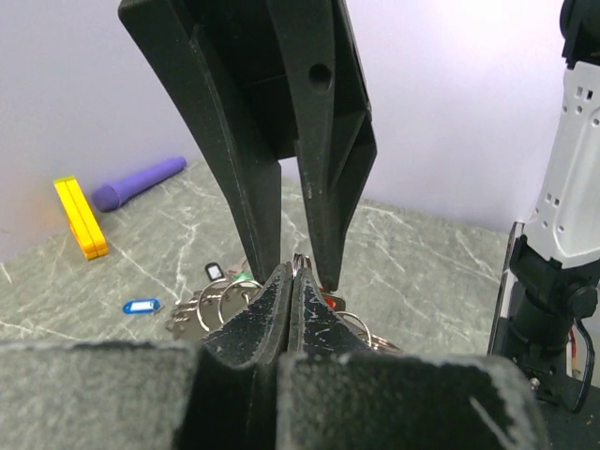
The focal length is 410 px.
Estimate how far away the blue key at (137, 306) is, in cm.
56.5
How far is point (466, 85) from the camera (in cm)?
67.1
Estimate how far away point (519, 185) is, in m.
0.712
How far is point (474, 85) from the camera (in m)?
0.665
